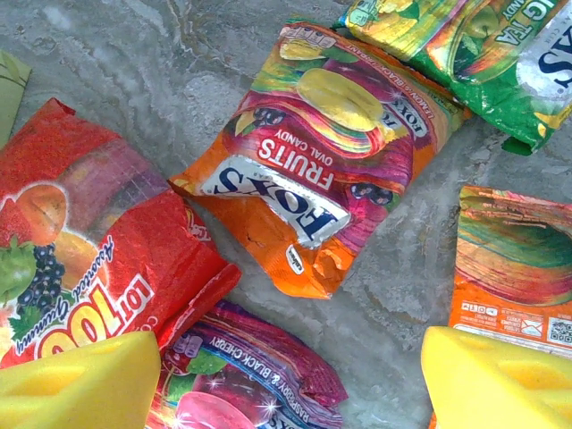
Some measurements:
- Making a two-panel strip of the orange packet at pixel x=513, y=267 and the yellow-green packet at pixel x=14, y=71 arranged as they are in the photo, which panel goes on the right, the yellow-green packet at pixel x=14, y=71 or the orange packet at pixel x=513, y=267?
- The orange packet
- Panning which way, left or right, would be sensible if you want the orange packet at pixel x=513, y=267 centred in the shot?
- Right
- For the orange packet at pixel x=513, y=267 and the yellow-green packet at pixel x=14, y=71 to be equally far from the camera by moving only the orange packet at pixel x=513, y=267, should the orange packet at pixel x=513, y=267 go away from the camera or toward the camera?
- Away from the camera
